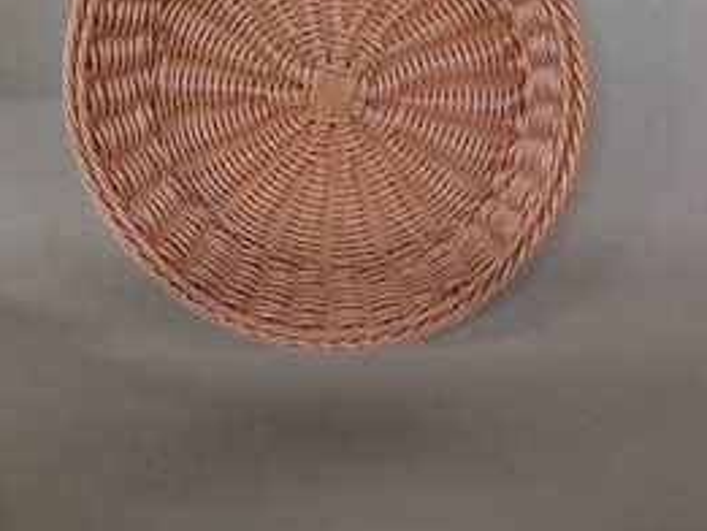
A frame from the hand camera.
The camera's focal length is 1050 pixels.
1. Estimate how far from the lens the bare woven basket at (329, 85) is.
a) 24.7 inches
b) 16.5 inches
a) 24.7 inches
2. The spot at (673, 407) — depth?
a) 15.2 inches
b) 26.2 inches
b) 26.2 inches
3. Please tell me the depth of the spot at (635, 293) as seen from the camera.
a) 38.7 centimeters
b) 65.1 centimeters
b) 65.1 centimeters
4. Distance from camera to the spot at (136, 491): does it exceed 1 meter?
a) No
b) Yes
a) No
